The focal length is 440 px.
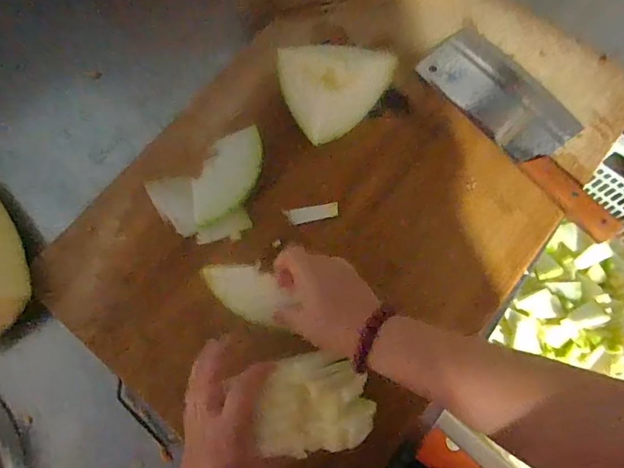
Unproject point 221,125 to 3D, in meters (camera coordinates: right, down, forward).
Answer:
(-0.110, -0.131, 0.528)

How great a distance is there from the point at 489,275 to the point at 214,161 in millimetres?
337

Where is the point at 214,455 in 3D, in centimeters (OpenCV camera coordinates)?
(-8.2, 18.7, 37.5)

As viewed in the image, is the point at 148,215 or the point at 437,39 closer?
the point at 148,215

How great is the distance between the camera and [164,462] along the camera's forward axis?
0.464m

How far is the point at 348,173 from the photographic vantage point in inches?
20.20

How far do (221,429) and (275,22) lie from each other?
1.521 ft

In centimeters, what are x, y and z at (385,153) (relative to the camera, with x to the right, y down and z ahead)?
(8.6, -9.4, 51.8)

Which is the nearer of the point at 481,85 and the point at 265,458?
the point at 265,458

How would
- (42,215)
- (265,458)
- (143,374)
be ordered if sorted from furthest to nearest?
(42,215) → (143,374) → (265,458)

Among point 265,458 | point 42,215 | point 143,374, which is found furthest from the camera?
point 42,215

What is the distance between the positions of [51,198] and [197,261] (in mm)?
207

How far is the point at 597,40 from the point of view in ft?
2.797

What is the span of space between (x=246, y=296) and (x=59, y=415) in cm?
24.8

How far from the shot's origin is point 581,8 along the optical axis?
0.841m

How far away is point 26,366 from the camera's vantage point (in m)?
0.493

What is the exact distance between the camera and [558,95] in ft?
1.798

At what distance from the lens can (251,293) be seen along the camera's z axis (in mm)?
468

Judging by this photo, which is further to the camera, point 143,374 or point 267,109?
point 267,109

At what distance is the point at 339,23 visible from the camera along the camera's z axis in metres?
0.568

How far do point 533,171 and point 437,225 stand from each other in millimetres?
127

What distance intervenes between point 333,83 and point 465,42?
0.207 m

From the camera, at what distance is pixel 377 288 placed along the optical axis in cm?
48.8
